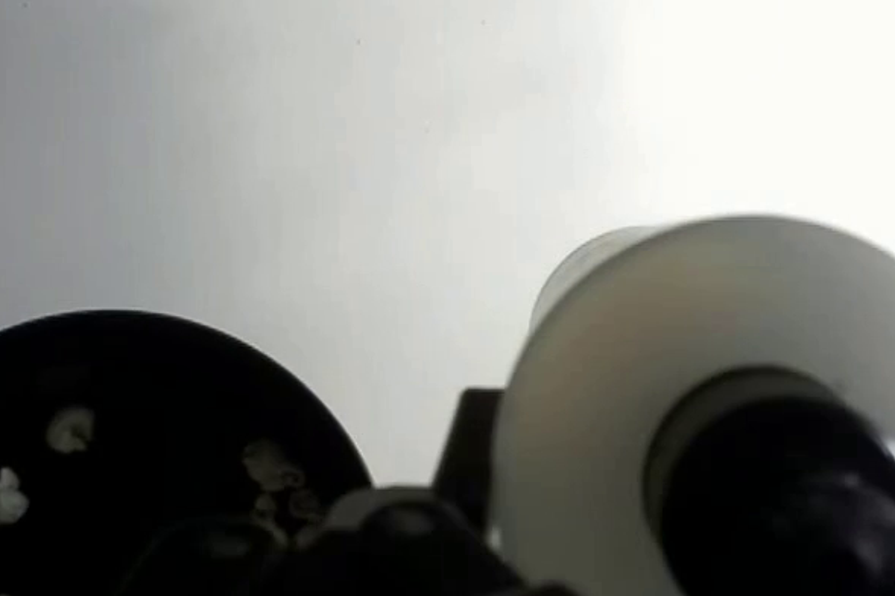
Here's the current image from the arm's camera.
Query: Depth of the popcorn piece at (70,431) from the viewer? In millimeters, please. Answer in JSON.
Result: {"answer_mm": 385}
